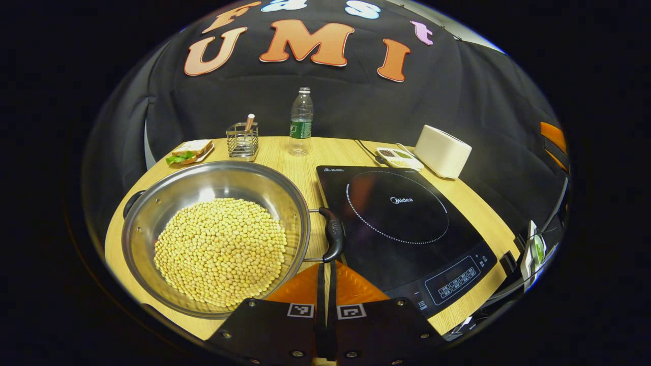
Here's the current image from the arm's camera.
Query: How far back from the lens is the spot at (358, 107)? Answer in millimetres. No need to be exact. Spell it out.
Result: Six hundred seven millimetres.
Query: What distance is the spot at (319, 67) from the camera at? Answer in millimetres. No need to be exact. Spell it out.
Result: Four hundred seventy-eight millimetres.
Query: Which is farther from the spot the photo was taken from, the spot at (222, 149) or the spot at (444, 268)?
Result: The spot at (222, 149).
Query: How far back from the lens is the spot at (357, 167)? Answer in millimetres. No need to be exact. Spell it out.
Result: Three hundred fifty-one millimetres.
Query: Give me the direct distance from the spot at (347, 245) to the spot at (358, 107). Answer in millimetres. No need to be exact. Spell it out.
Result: Six hundred thirty-four millimetres.
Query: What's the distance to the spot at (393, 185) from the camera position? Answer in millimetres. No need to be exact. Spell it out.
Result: Three hundred three millimetres.
